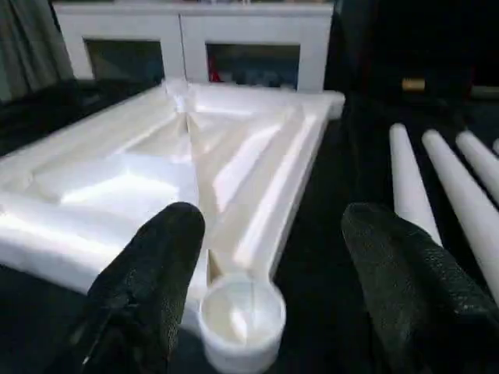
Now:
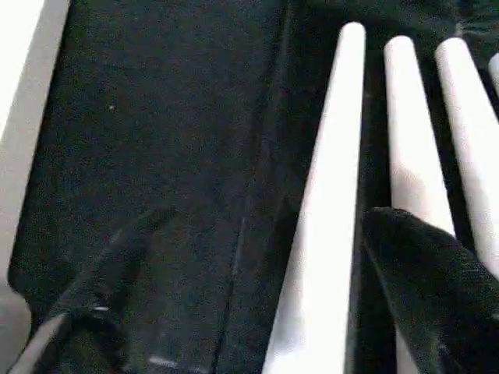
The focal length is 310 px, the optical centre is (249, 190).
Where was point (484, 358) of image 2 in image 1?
on the gripper
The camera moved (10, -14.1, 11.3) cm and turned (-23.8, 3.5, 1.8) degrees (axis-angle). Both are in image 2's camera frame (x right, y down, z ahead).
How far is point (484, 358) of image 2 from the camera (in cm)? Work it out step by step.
Match in image 1: it moves with the camera, so can't triangulate
Depth ≈ 5.5 cm
